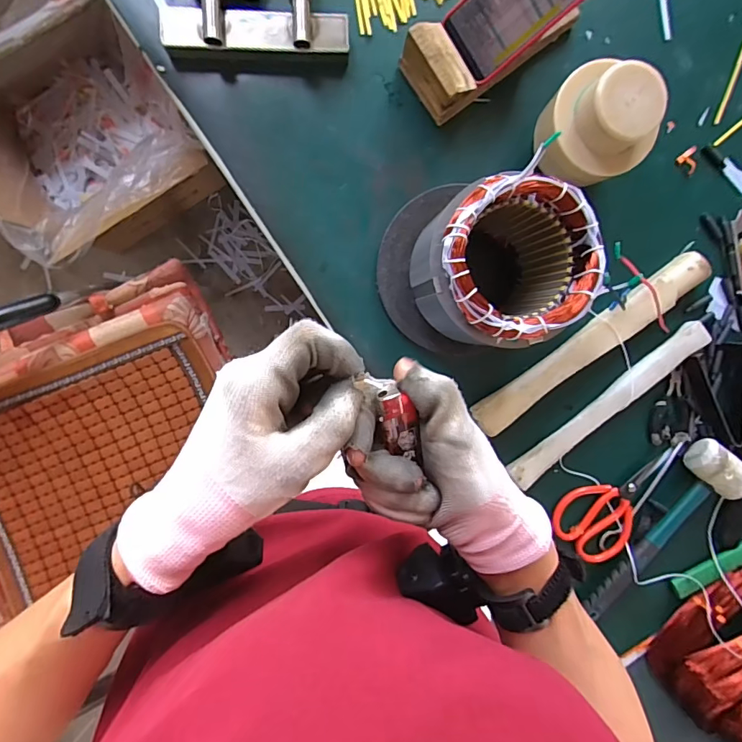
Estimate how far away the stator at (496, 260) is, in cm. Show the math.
Endpoints: (410, 260), (606, 260)
Real size ≈ 20.2 cm
Size in pixels = 606 - 410 = 196 px
Focal length ≈ 470 px
Distance from the camera = focal length * real size / size in pixels = 470 * 20.2 / 196 = 48.4 cm
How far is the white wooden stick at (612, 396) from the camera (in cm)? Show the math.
Endpoints: (514, 480), (705, 326)
Real size ≈ 30.9 cm
Size in pixels = sqrt((705 - 514)^2 + (480 - 326)^2) = 245 px
Distance from the camera = focal length * real size / size in pixels = 470 * 30.9 / 245 = 59.3 cm
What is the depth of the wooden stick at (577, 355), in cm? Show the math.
Endpoints: (479, 424), (706, 258)
Real size ≈ 34.2 cm
Size in pixels = sqrt((706 - 479)^2 + (424 - 258)^2) = 281 px
Distance from the camera = focal length * real size / size in pixels = 470 * 34.2 / 281 = 57.2 cm
